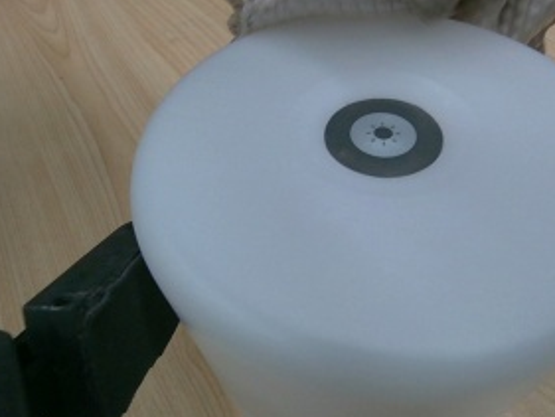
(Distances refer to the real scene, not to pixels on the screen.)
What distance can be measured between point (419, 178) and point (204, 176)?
0.033 m

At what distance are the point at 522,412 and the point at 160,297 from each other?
13.6cm

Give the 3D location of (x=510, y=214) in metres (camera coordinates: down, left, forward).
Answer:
(0.001, -0.034, 0.059)

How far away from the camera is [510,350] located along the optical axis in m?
0.049

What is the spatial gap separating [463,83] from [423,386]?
0.173 feet

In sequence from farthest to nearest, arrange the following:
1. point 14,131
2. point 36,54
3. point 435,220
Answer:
1. point 36,54
2. point 14,131
3. point 435,220

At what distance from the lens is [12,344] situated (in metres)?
0.066

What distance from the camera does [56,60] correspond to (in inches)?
12.74

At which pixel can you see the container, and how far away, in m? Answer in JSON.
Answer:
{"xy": [386, 242], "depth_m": 0.058}

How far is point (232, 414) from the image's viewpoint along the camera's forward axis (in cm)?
15.7

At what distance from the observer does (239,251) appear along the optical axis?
0.060 meters

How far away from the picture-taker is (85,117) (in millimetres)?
278

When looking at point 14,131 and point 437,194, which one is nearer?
point 437,194

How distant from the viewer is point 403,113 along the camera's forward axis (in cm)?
7.1

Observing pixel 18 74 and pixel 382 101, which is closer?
pixel 382 101

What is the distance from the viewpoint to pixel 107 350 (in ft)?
0.225

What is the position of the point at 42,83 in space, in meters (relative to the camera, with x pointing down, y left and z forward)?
(-0.084, 0.156, 0.306)

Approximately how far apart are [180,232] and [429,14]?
0.065 meters
